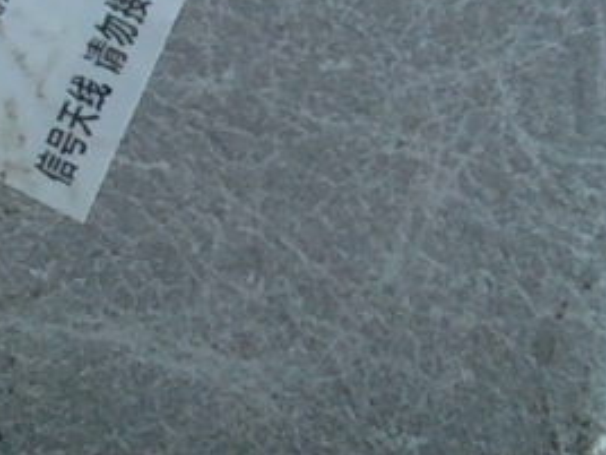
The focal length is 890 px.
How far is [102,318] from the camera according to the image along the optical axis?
75 mm

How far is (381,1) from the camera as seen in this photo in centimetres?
6.9

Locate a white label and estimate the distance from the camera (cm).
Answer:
(62,30), 7.0 cm

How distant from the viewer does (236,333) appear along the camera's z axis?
74mm

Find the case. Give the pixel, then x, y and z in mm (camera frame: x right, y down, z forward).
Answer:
(288,279), at (-1, 4, 73)

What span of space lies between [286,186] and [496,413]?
2.6cm

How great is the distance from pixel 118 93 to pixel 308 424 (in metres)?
0.03

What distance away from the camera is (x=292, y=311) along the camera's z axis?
0.07 m

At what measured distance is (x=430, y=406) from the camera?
0.245 ft

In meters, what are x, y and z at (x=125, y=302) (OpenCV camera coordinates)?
(-0.015, 0.006, 0.074)

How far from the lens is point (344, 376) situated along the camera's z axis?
0.07 meters

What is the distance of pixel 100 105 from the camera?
7.1 centimetres

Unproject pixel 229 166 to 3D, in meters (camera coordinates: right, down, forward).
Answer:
(-0.006, -0.005, 0.072)

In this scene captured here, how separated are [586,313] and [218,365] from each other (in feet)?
0.10

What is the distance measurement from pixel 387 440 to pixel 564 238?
0.072 ft

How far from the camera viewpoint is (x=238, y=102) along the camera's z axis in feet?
0.23
